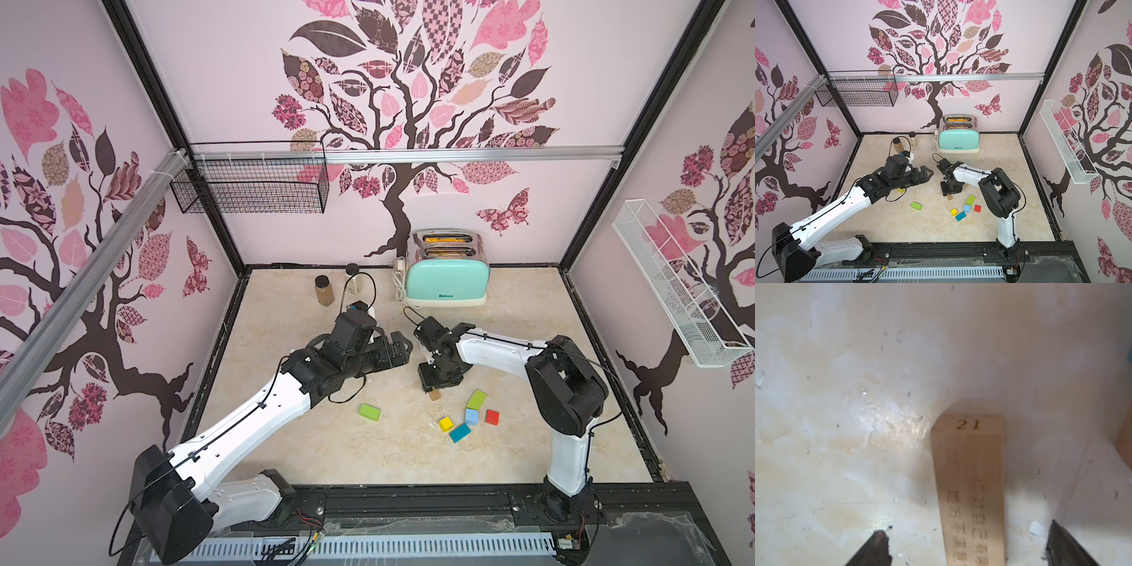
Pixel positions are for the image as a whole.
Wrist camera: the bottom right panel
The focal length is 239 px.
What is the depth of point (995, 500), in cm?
8.7
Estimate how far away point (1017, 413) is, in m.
0.090
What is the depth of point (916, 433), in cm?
9.9
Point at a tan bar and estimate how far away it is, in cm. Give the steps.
Location: (974, 508)
Edges: (938, 508), (1003, 507)
Apparent size = sqrt((1003 - 938)^2 + (508 - 507)^2) = 65 px
Actual size: about 2.5 cm
Depth = focal length * actual size / apparent size = 239 * 2.5 / 65 = 9.2 cm
